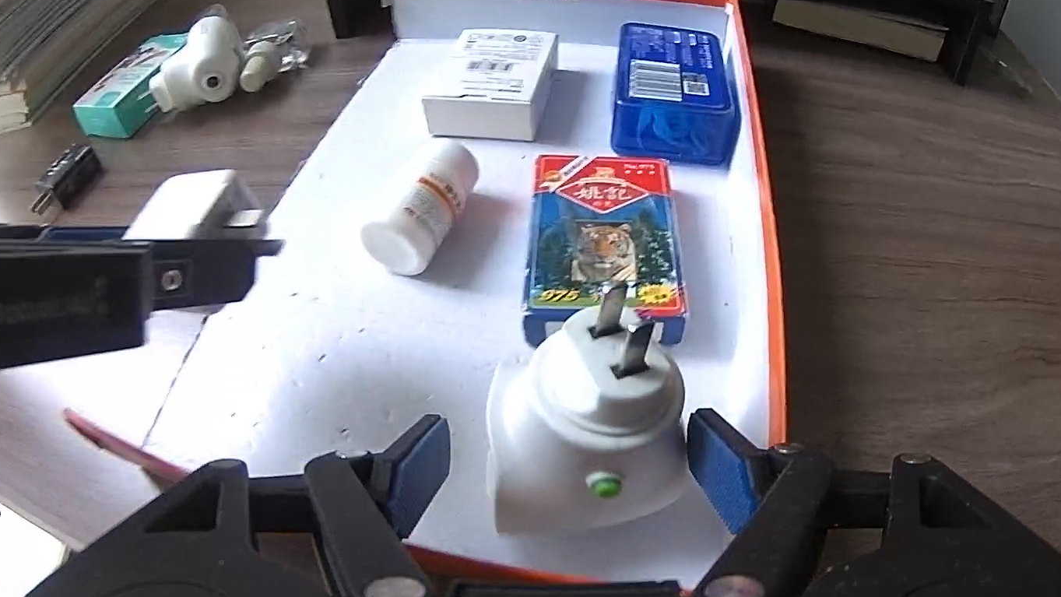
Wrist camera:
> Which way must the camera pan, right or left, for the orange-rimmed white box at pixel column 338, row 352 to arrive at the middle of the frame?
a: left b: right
a
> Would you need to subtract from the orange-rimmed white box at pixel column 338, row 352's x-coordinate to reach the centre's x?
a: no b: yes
a
